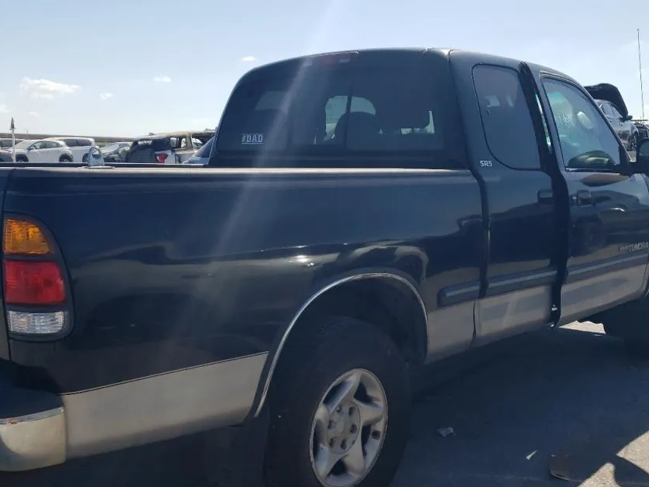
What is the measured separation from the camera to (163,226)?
2421 millimetres

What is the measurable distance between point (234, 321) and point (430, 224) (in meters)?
1.17

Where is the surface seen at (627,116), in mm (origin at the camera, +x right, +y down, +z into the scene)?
(7242, -3018, 19305)

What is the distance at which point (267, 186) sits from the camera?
2.78 metres

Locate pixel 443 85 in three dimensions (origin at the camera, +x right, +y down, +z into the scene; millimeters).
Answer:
(591, -787, 3983)

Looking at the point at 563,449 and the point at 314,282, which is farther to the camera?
the point at 563,449

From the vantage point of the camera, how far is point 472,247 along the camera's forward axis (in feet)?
12.1

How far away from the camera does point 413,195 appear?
133 inches

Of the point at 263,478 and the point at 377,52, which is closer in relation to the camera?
the point at 263,478

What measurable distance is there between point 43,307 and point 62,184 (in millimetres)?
366

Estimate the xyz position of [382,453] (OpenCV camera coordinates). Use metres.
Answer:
(0.25, 0.92, 3.37)

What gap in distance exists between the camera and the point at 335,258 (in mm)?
2986

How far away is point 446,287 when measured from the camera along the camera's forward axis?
11.7 ft

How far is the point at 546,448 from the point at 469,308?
3.55 feet

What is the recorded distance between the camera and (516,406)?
196 inches

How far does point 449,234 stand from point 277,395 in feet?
3.79

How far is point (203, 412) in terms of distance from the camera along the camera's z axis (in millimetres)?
2609

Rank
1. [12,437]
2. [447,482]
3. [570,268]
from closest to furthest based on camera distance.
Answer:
1. [12,437]
2. [447,482]
3. [570,268]

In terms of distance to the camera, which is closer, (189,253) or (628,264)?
(189,253)

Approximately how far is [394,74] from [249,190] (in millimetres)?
1744

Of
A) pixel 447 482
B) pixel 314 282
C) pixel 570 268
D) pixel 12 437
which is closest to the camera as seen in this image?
pixel 12 437

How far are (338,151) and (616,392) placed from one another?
101 inches

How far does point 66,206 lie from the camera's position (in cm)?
224
